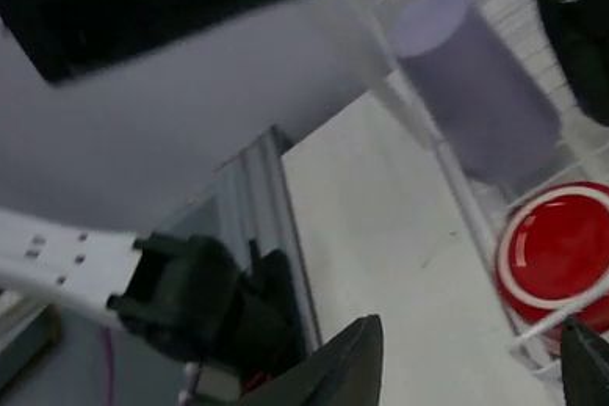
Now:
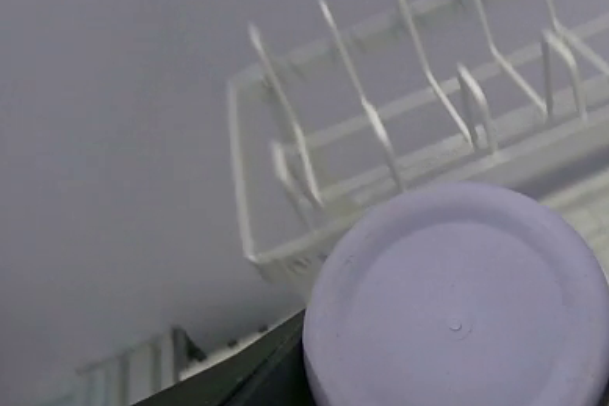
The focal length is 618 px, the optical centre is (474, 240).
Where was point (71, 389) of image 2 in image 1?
[214, 182]
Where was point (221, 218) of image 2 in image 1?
[280, 28]
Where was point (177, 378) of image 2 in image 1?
[280, 159]
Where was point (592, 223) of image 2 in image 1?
out of view
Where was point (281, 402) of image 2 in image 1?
on the gripper
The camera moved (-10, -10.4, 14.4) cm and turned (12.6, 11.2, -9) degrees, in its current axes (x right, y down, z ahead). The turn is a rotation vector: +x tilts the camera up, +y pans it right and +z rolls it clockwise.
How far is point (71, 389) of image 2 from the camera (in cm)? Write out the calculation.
Same point in image 1: (214, 182)
Lens distortion: too large to triangulate
Depth by eye ~ 53.2 cm
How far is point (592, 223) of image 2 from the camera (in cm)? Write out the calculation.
Same point in image 1: out of view, so can't triangulate
Depth by eye ~ 53.0 cm
